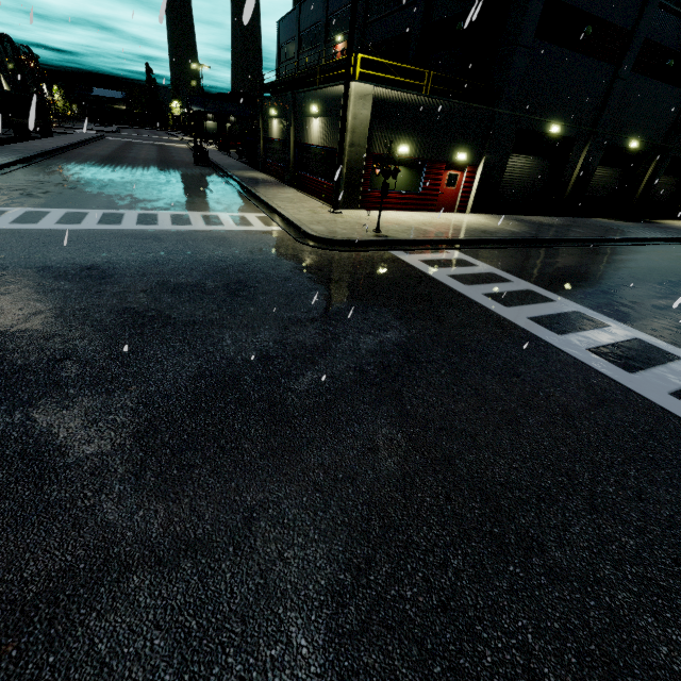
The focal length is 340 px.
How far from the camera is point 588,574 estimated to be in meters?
2.96

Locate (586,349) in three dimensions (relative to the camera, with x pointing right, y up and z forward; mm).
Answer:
(4841, -178, 6691)

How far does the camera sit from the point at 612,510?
3.54 metres

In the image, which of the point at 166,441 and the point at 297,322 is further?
the point at 297,322

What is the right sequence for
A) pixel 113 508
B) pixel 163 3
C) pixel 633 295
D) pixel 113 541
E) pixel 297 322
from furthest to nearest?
1. pixel 633 295
2. pixel 297 322
3. pixel 113 508
4. pixel 113 541
5. pixel 163 3

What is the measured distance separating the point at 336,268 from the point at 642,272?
11778 millimetres

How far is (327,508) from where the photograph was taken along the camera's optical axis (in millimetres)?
3229

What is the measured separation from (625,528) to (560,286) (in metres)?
8.38

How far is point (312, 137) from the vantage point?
60.5ft

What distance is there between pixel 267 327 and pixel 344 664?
4.73m

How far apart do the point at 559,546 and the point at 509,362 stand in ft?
10.9

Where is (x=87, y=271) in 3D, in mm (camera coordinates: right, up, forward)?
(-5479, 1488, 7383)

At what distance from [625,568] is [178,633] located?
371 centimetres

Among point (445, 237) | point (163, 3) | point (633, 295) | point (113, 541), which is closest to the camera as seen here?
point (163, 3)

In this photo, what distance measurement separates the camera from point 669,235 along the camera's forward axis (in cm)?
2028

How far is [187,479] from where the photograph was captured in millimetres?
3334

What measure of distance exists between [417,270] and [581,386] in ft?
18.0

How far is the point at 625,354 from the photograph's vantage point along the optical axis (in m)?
6.67

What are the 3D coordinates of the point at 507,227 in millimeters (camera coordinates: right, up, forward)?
(8169, 5559, 16703)

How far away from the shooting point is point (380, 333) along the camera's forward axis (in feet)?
20.9

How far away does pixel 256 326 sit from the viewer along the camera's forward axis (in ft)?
20.0

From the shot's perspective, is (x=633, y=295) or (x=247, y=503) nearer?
(x=247, y=503)

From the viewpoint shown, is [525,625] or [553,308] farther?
[553,308]
